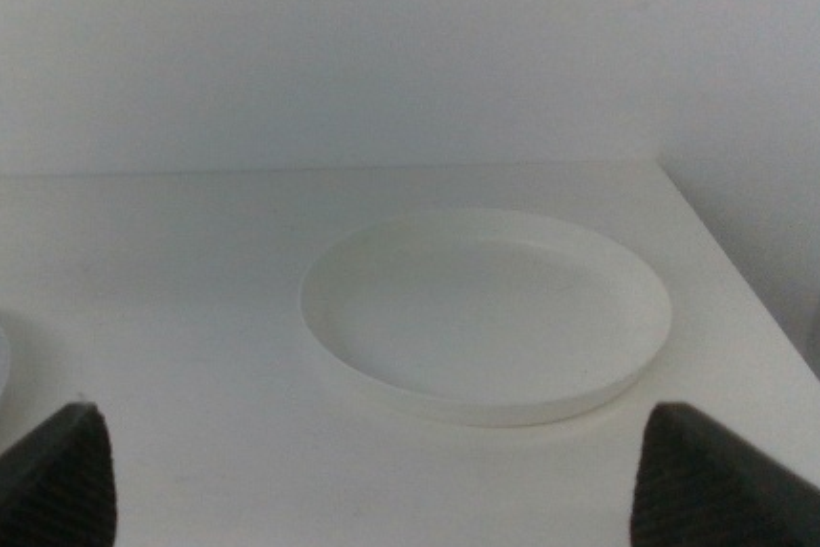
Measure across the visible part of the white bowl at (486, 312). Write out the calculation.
Physical size ≈ 18.4 cm
Opposite edges: (302, 318), (671, 318)
Apparent size = 671 - 302 = 369 px
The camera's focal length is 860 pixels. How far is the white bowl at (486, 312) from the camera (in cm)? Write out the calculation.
Depth = focal length · physical size / apparent size = 860 · 18.4 / 369 = 42.9 cm
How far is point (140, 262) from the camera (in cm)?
53.2
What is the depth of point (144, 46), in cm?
61.2
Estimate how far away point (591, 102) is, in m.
0.621
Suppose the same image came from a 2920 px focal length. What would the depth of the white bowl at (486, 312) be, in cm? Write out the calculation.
Depth = focal length · physical size / apparent size = 2920 · 18.4 / 369 = 145.6 cm
